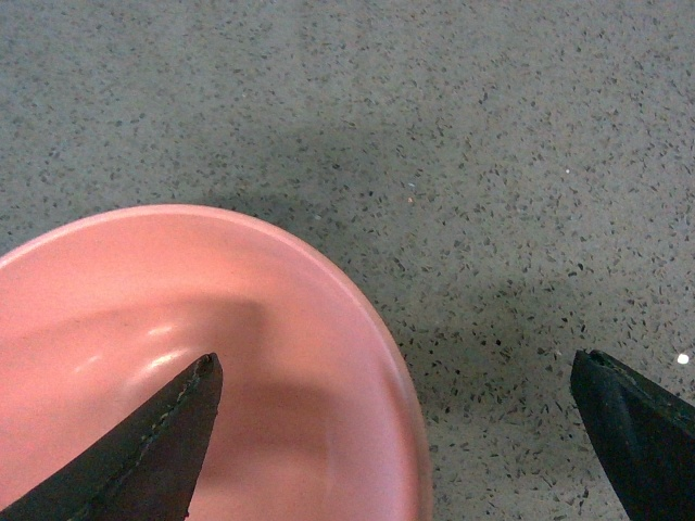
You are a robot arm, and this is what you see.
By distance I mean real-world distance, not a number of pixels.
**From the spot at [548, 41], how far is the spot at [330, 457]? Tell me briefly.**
It's about 0.209 meters.

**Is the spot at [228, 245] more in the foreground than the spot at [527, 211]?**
Yes

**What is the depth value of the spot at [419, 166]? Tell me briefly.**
0.185 meters, roughly.

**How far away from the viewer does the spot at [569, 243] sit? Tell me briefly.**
0.168 meters or so.

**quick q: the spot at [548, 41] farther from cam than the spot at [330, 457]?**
Yes

